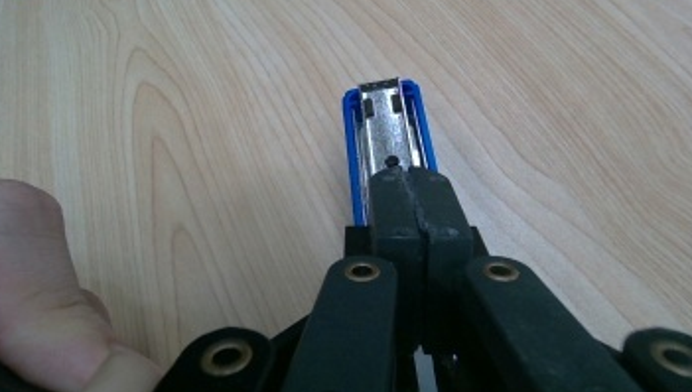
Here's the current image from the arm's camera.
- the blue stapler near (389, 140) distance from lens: 116 millimetres
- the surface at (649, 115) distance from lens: 154 millimetres
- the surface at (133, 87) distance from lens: 213 millimetres
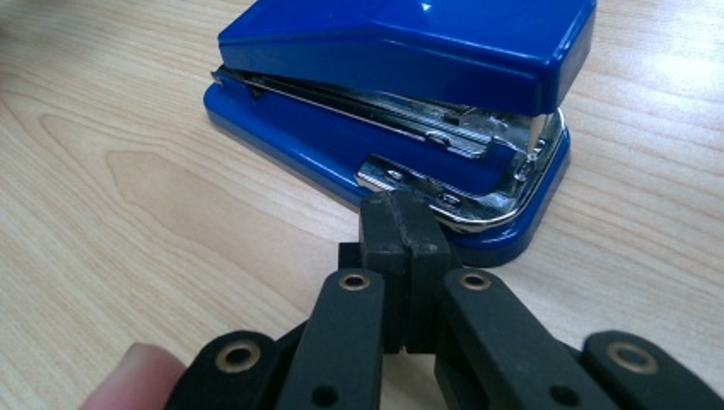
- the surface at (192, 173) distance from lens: 145 millimetres
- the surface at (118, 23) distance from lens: 222 millimetres
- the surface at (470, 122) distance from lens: 109 millimetres
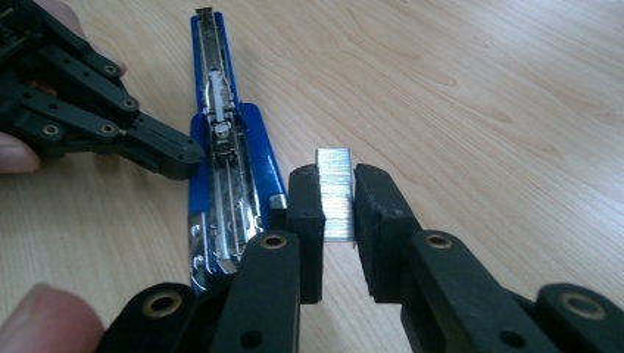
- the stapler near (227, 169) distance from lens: 175 millimetres
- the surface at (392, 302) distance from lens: 79 millimetres
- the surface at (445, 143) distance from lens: 214 millimetres
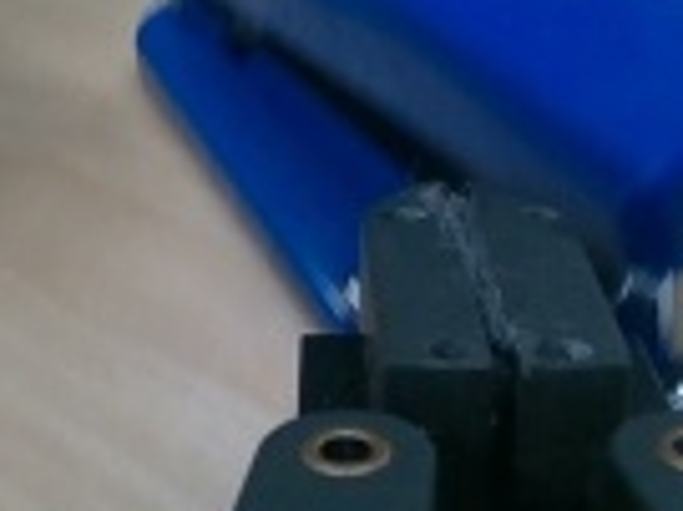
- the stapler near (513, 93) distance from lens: 93 millimetres
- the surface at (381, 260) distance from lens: 92 millimetres
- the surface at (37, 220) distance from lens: 190 millimetres
